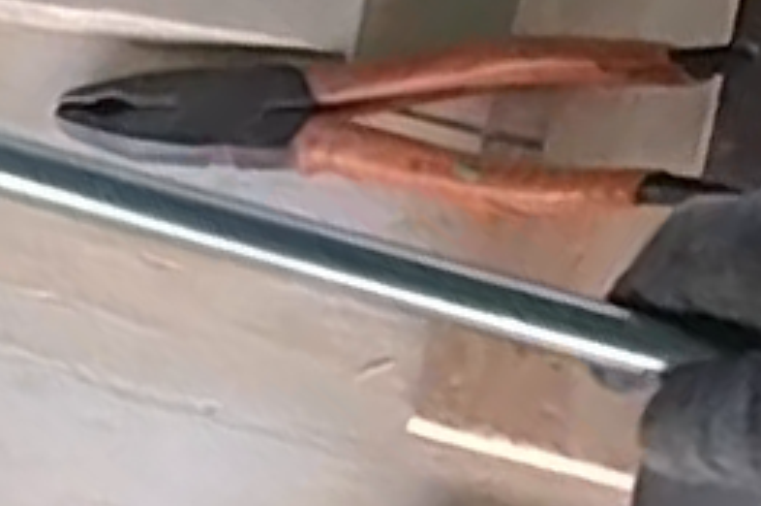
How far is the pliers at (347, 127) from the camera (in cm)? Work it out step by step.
Opposite edges: (90, 84), (718, 79)
Real size across the line of sight ≈ 17.7 cm
Size in pixels = √((718 - 90)² + (84 - 79)²) = 628 px
Focal length ≈ 1700 px
Distance = focal length · real size / size in pixels = 1700 · 17.7 / 628 = 47.9 cm
